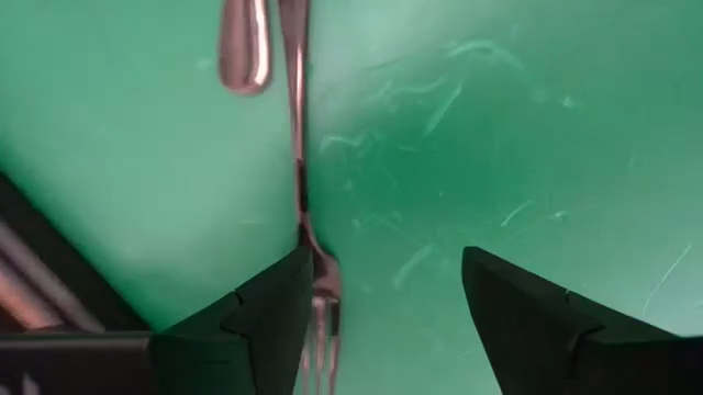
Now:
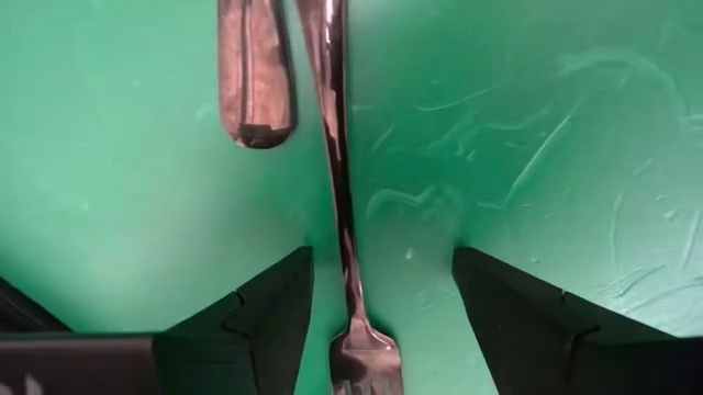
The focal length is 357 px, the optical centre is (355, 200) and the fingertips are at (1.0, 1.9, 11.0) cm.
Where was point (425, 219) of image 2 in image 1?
[360, 156]
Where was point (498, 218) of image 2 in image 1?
[412, 158]
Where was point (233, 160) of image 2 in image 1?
[223, 105]
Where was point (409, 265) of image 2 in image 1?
[348, 198]
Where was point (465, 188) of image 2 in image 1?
[388, 136]
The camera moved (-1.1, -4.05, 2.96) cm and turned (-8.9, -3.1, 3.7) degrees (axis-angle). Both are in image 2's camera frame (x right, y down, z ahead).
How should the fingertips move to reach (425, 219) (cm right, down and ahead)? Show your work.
Same point in image 1: (360, 156)
Lens distortion: small
Corrected for the turn = (360, 156) rotated by (8.9, 3.1, -3.7) degrees = (375, 97)
Parallax in y = 97 − 219 = -122 px
Pixels from centre = 97 − 200 = -103 px
Depth = (focal length × move down − pixels from centre × move ahead) ÷ parallax = (357 × (-4.05) − (-103) × 2.96) ÷ (-122) = (-1445.85 − (-304.88)) ÷ (-122) = -1140.97 ÷ (-122) = 9.4 cm
Right of the camera = (x − centre x) × depth ÷ focal length = (425 − 355) × 9.4 ÷ 357 = 1.8 cm
Down from the camera = (y − centre y) × depth ÷ focal length = (219 − 200) × 9.4 ÷ 357 = 0.5 cm
From the fingertips = (right, down, depth) − fingertips = (1.8, 0.5, 9.4) − (1.0, 1.9, 11.0) = (0.8, -1.4, -1.6) cm
Between the fingers? no
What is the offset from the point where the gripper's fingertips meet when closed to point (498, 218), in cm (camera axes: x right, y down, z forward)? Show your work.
Same point in image 1: (412, 158)
Lens distortion: small
Corrected for the turn = (412, 158) rotated by (8.9, 3.1, -3.7) degrees = (429, 95)
Parallax in y = 95 − 218 = -123 px
Pixels from centre = 95 − 200 = -105 px
Depth = (focal length × move down − pixels from centre × move ahead) ÷ parallax = (357 × (-4.05) − (-105) × 2.96) ÷ (-123) = (-1445.85 − (-310.8)) ÷ (-123) = -1135.05 ÷ (-123) = 9.2 cm
Right of the camera = (x − centre x) × depth ÷ focal length = (498 − 355) × 9.2 ÷ 357 = 3.7 cm
Down from the camera = (y − centre y) × depth ÷ focal length = (218 − 200) × 9.2 ÷ 357 = 0.5 cm
From the fingertips = (right, down, depth) − fingertips = (3.7, 0.5, 9.2) − (1.0, 1.9, 11.0) = (2.7, -1.4, -1.8) cm
Between the fingers? no
